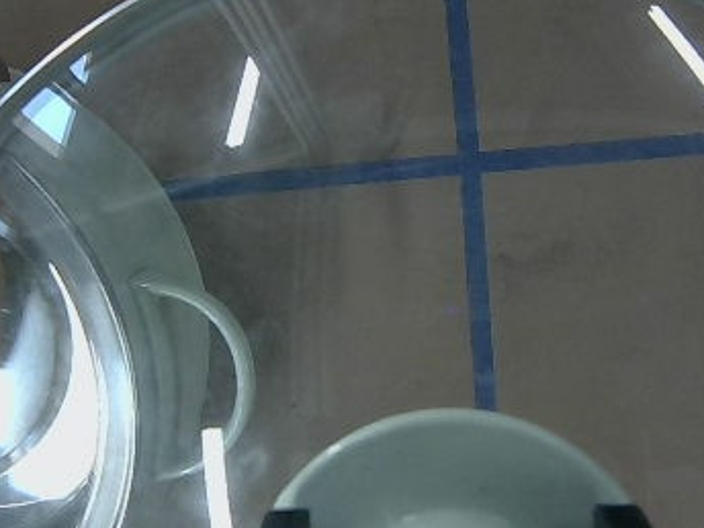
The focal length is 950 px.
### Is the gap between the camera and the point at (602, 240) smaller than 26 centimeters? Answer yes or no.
no

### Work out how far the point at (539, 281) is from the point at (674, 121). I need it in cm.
Best guess: 9.7 centimeters.

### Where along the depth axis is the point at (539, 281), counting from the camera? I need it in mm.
Looks like 445 millimeters.

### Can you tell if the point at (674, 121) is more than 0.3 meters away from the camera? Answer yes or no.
yes

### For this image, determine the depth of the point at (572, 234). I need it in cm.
About 44.0 centimeters from the camera.

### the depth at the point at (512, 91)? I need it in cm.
42.8 centimeters or so.

